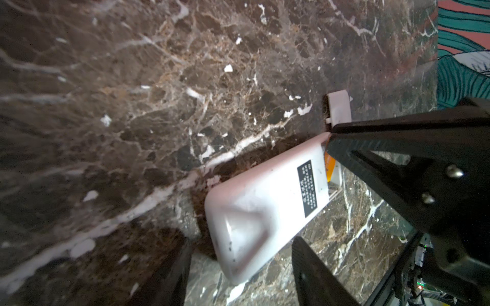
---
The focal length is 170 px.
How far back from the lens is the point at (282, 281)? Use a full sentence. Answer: The z-distance from the camera to the point at (282, 281) is 5.6 inches.
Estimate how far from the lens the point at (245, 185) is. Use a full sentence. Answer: The estimated depth of the point at (245, 185) from the camera is 3.8 inches.
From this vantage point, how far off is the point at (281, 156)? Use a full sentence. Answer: The point at (281, 156) appears at a camera distance of 4.7 inches.
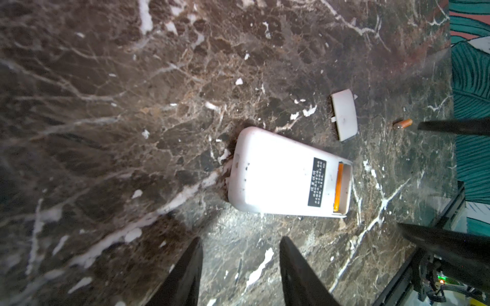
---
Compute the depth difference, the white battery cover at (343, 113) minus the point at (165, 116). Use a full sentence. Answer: Measured from the camera, the white battery cover at (343, 113) sits behind the point at (165, 116) by 3.3 inches.
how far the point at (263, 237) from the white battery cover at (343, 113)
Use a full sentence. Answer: In the real scene, the point at (263, 237) and the white battery cover at (343, 113) are separated by 5.8 inches, point to point.
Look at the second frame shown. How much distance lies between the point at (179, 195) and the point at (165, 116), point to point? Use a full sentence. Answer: The actual distance between the point at (179, 195) and the point at (165, 116) is close to 1.8 inches.
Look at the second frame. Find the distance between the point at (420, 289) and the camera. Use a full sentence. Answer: The range from the camera to the point at (420, 289) is 11.3 inches.
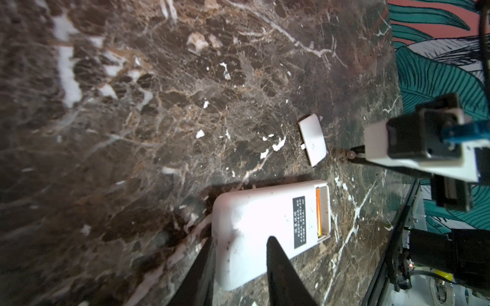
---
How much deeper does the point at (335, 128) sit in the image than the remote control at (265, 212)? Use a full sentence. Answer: From the camera, the point at (335, 128) is more distant than the remote control at (265, 212) by 4.5 inches.
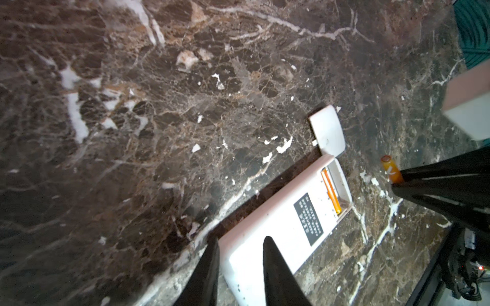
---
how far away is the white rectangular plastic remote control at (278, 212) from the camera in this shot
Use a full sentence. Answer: Judging by eye, the white rectangular plastic remote control at (278, 212) is 5.0 inches from the camera.
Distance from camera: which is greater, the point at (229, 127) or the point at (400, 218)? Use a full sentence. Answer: Of the point at (229, 127) and the point at (400, 218), the more remote from the camera is the point at (400, 218).
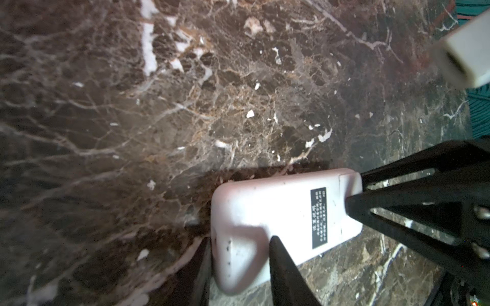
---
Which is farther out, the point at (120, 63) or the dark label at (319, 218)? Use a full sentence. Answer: As for the point at (120, 63) and the dark label at (319, 218), the farther away is the dark label at (319, 218).
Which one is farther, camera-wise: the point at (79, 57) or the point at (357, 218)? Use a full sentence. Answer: In terms of distance to the camera, between the point at (79, 57) and the point at (357, 218) the larger belongs to the point at (357, 218).
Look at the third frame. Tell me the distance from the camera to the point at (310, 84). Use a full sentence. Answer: The depth of the point at (310, 84) is 8.0 inches.
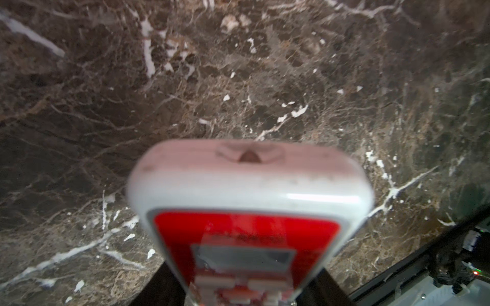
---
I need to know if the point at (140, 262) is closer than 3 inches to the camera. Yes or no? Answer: no
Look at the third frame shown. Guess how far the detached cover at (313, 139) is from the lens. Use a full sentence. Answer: Along the camera's viewing axis, the detached cover at (313, 139) is 7.4 inches out.
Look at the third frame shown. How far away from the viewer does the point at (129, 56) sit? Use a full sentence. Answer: The camera sees the point at (129, 56) at a depth of 3.7 inches.
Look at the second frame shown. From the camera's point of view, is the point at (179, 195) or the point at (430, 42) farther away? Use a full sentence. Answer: For the point at (430, 42) versus the point at (179, 195), the deeper object is the point at (430, 42).
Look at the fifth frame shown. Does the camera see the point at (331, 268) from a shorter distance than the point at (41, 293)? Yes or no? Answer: no
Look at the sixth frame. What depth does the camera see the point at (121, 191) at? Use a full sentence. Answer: Measured from the camera, the point at (121, 191) is 5.5 inches away.
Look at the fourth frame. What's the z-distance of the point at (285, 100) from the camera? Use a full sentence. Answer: From where the picture was taken, the point at (285, 100) is about 6.3 inches away.
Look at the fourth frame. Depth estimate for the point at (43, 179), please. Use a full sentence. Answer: The distance from the camera to the point at (43, 179) is 3.5 inches.
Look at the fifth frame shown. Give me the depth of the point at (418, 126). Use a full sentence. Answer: The scene depth at the point at (418, 126) is 10.2 inches.
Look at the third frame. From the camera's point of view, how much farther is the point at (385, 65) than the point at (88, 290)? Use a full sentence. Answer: The point at (385, 65) is more remote from the camera than the point at (88, 290) by 13.0 inches.
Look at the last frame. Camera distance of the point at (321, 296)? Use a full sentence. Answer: The estimated depth of the point at (321, 296) from the camera is 2.3 inches.
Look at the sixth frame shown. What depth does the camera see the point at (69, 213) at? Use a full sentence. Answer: The depth of the point at (69, 213) is 5.1 inches.
